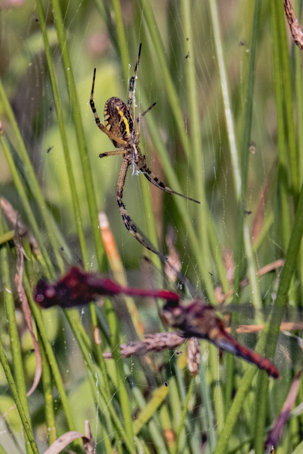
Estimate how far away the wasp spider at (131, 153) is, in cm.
189.4
